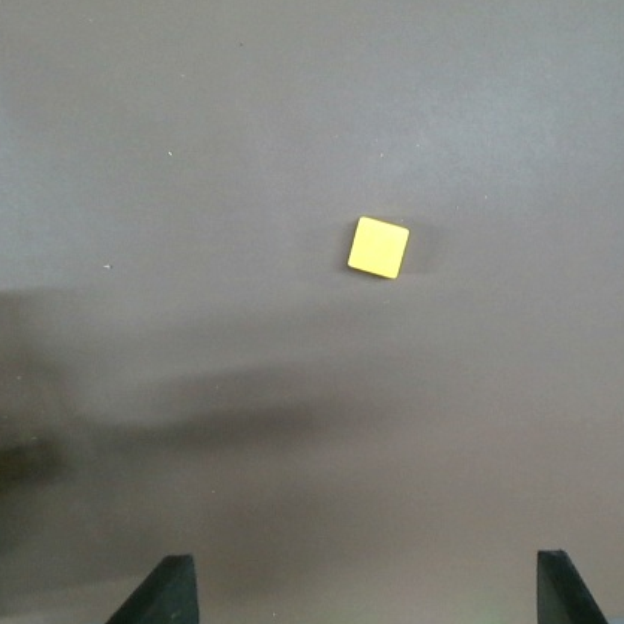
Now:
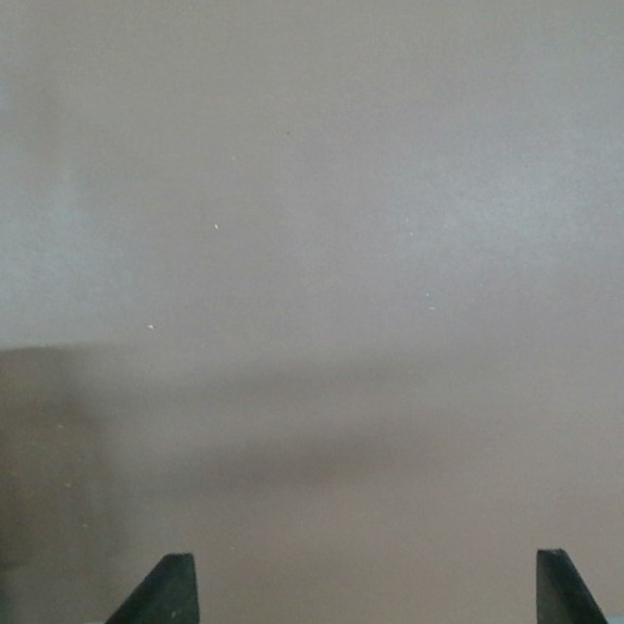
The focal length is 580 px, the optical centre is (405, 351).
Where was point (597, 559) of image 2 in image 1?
[580, 480]
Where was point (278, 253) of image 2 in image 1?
[239, 180]
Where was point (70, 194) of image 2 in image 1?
[1, 122]
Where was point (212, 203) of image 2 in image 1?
[163, 128]
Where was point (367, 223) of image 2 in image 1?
[334, 144]
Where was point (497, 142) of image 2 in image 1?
[470, 50]
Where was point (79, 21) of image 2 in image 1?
out of view
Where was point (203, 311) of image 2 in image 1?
[163, 247]
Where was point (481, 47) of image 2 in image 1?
out of view
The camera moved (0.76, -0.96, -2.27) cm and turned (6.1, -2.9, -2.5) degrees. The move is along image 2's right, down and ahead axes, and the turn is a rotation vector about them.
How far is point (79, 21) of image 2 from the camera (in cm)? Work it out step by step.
Match in image 1: out of view, so can't triangulate
Estimated depth ≈ 61.8 cm
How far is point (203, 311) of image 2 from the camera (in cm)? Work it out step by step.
Match in image 1: (163, 247)
Lens distortion: small
Corrected for the turn = (163, 247) rotated by (-6.1, 2.9, 2.5) degrees = (203, 302)
Parallax in y = 302 − 311 = -9 px, too small to triangulate
Estimated depth ≈ 65.5 cm
